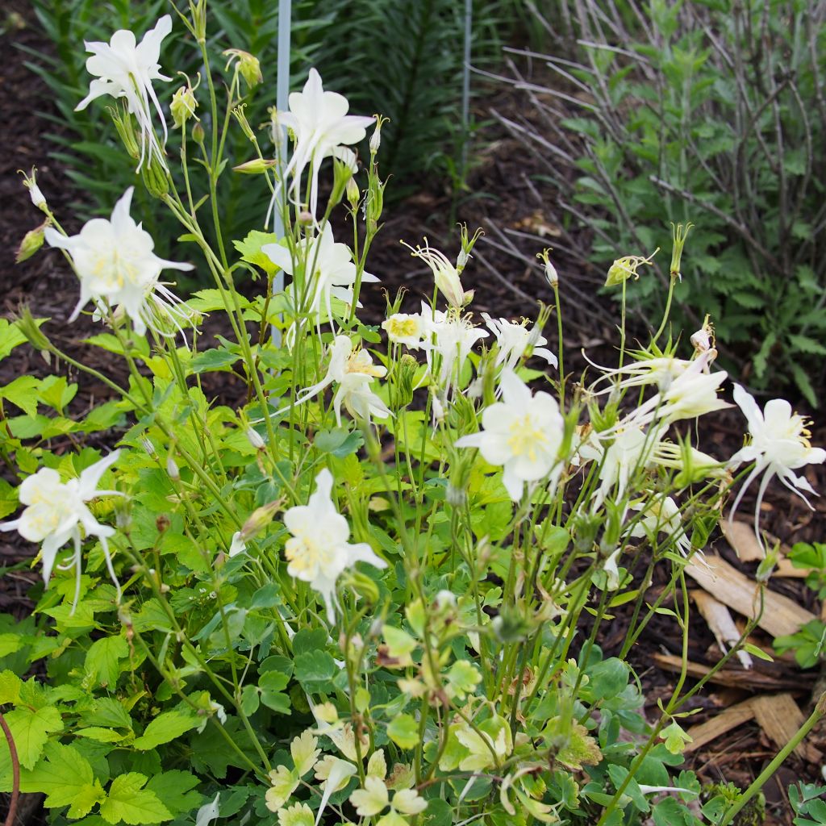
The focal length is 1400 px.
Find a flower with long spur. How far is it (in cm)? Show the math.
Position in the image: (131, 78)
Opposite edges: (119, 29), (164, 168)
Apparent span = sqrt((164 - 119)^2 + (168 - 29)^2) = 146 px
True span: about 7.9 cm
Distance from the camera = focal length * true span / apparent span = 1400 * 7.9 / 146 = 75.8 cm
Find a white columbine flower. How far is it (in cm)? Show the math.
Position in the image: (322, 543)
Opposite edges: (315, 477), (334, 620)
Apparent span = sqrt((334 - 315)^2 + (620 - 477)^2) = 144 px
True span: about 6.7 cm
Distance from the camera = focal length * true span / apparent span = 1400 * 6.7 / 144 = 65.1 cm
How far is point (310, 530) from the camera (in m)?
0.653
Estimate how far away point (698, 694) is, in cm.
113.6
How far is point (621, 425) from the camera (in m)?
0.704
